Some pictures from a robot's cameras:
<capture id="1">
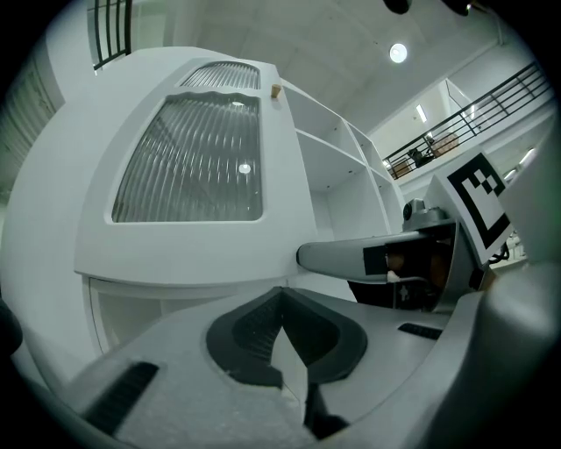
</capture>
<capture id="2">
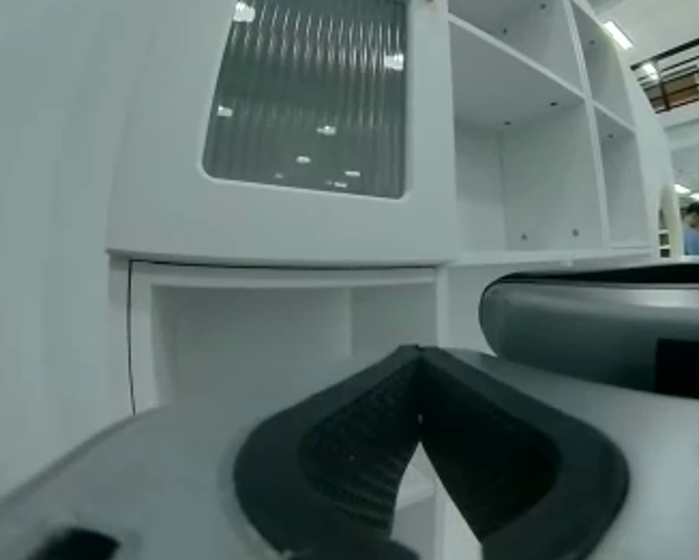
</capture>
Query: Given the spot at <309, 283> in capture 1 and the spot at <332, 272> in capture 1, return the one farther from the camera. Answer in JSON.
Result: {"result": "spot at <309, 283> in capture 1"}
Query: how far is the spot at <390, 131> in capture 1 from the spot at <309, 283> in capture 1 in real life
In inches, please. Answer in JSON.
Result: {"result_in": 210.0}
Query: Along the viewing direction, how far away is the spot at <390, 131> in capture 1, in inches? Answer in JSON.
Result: {"result_in": 118.9}
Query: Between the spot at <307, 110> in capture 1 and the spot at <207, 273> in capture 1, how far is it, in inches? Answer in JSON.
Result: {"result_in": 27.8}
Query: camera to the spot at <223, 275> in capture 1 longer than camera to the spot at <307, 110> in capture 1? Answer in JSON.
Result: {"result": false}
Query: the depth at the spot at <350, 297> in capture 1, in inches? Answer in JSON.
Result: {"result_in": 20.5}
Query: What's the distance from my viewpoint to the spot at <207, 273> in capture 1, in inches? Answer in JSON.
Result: {"result_in": 4.5}
